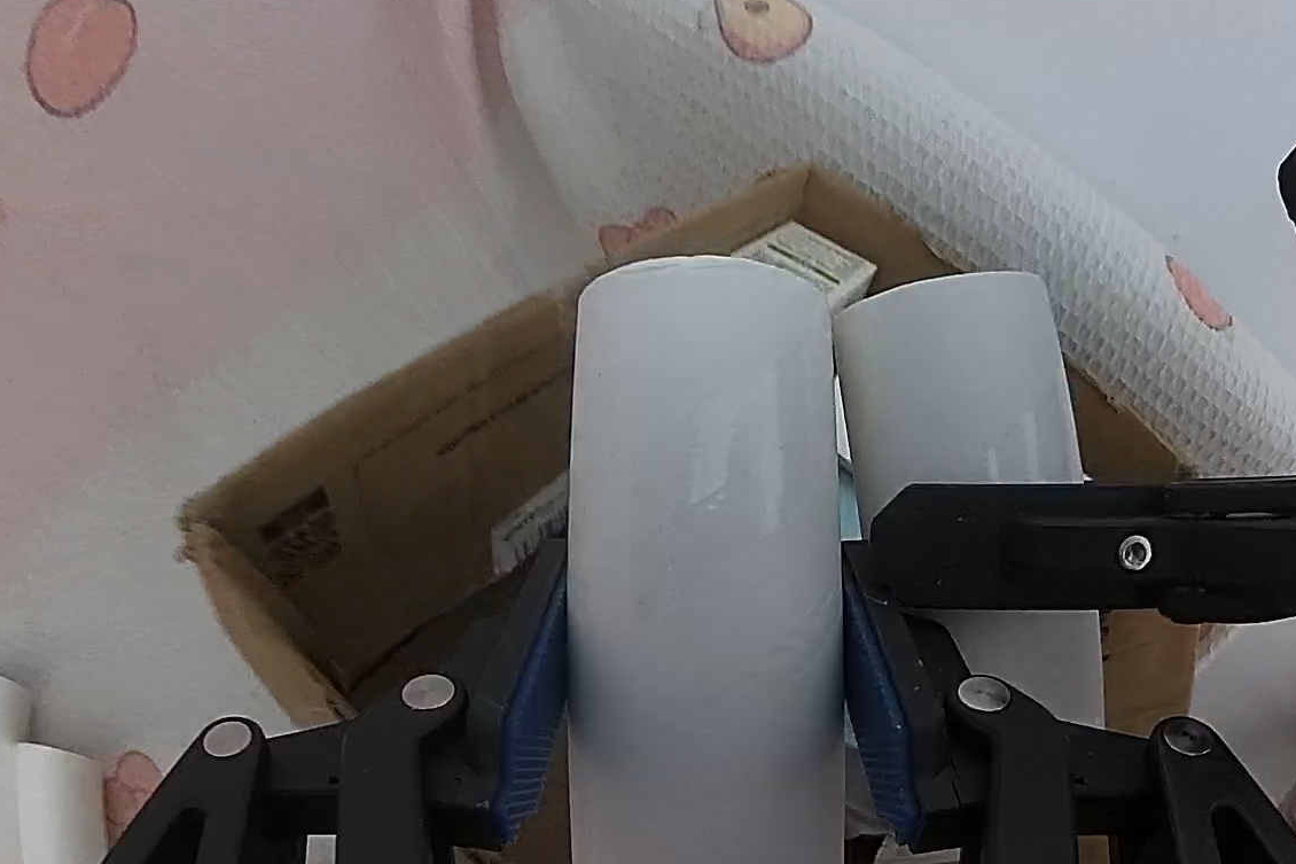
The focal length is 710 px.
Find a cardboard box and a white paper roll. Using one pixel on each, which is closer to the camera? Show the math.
Cardboard box: pixel (287, 560), depth ≈ 15.7 cm
White paper roll: pixel (708, 752), depth ≈ 8.7 cm
Comparison: 8.7 < 15.7
Closer: white paper roll
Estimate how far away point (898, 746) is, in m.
0.073
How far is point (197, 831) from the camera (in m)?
0.049
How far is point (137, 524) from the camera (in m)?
0.252
